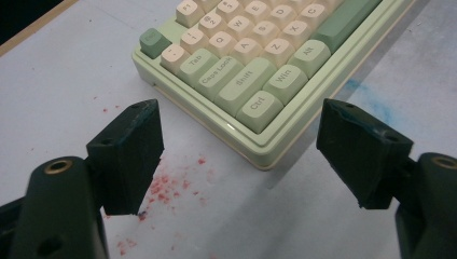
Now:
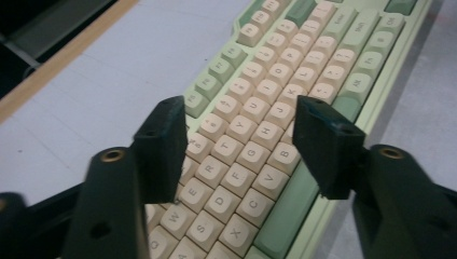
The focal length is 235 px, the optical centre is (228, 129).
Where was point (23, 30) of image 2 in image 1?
out of view
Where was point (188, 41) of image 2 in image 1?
out of view
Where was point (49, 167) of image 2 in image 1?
[115, 29]
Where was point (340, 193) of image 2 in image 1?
on the gripper
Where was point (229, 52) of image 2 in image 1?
out of view
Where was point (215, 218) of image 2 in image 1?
[275, 23]
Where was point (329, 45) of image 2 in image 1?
out of view
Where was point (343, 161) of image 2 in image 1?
on the gripper
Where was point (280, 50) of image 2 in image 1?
out of view
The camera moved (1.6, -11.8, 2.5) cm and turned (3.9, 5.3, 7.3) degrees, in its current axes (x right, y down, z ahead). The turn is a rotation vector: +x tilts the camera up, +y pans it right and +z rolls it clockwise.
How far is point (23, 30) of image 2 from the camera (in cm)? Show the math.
Same point in image 1: out of view, so can't triangulate
Depth ≈ 122.0 cm
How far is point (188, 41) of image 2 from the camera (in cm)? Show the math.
Same point in image 1: out of view, so can't triangulate
Depth ≈ 29.1 cm
